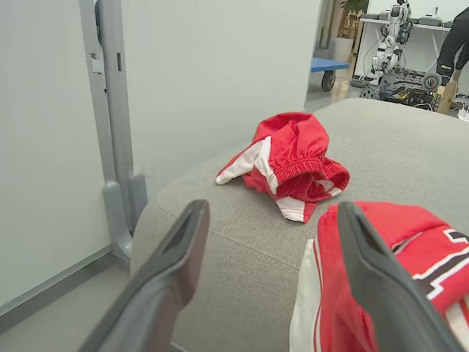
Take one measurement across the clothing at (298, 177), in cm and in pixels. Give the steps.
Real size ≈ 13.1 cm
Opposite edges: (253, 139), (324, 199)
Size in the image = sqrt((324 - 253)^2 + (199 - 139)^2) = 93 px
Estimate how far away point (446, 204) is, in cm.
48.8
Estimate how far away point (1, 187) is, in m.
0.51
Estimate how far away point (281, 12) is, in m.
1.06
